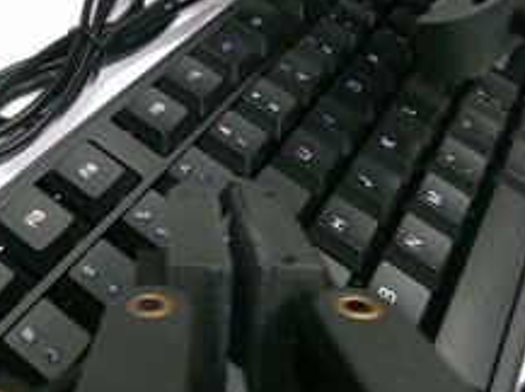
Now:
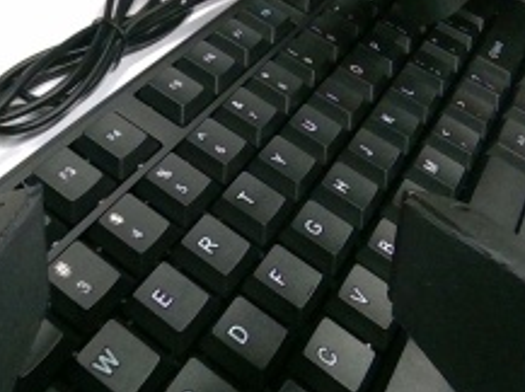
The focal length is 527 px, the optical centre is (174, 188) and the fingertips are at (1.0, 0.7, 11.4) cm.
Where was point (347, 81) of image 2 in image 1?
[344, 99]
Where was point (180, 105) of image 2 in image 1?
[161, 131]
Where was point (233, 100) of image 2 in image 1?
[220, 125]
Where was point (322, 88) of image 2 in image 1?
[318, 108]
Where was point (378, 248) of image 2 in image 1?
[378, 295]
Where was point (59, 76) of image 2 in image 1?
[31, 93]
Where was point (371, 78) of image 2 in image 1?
[370, 96]
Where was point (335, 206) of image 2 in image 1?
[330, 248]
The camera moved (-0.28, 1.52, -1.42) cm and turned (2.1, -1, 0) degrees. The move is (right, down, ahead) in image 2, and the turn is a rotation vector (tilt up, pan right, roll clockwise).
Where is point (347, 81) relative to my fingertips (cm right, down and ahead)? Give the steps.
Same point in image 1: (344, 99)
Lens distortion: small
Corrected for the turn = (344, 99) rotated by (-2.1, 1, 0) degrees = (353, 118)
Parallax in y = 118 − 81 = 37 px
Pixels from centre = 118 − 188 = -70 px
Depth = (focal length × move down − pixels from centre × move ahead) ÷ parallax = (527 × 1.52 − (-70) × (-1.42)) ÷ 37 = (801.04 − 99.4) ÷ 37 = 701.64 ÷ 37 = 19.0 cm
Right of the camera = (x − centre x) × depth ÷ focal length = (347 − 174) × 19.0 ÷ 527 = 6.2 cm
Down from the camera = (y − centre y) × depth ÷ focal length = (81 − 188) × 19.0 ÷ 527 = -3.9 cm
From the fingertips = (right, down, depth) − fingertips = (6.2, -3.9, 19.0) − (1.0, 0.7, 11.4) = (5.2, -4.6, 7.6) cm
Is that point where the fingertips would close? no
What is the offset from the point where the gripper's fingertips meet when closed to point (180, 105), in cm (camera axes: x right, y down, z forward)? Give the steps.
Same point in image 1: (161, 131)
Lens distortion: small
Corrected for the turn = (161, 131) rotated by (-2.1, 1, 0) degrees = (170, 150)
Parallax in y = 150 − 105 = 45 px
Pixels from centre = 150 − 188 = -38 px
Depth = (focal length × move down − pixels from centre × move ahead) ÷ parallax = (527 × 1.52 − (-38) × (-1.42)) ÷ 45 = (801.04 − 53.96) ÷ 45 = 747.08 ÷ 45 = 16.6 cm
Right of the camera = (x − centre x) × depth ÷ focal length = (180 − 174) × 16.6 ÷ 527 = 0.2 cm
Down from the camera = (y − centre y) × depth ÷ focal length = (105 − 188) × 16.6 ÷ 527 = -2.6 cm
From the fingertips = (right, down, depth) − fingertips = (0.2, -2.6, 16.6) − (1.0, 0.7, 11.4) = (-0.8, -3.3, 5.2) cm
Is that point where the fingertips would close? no
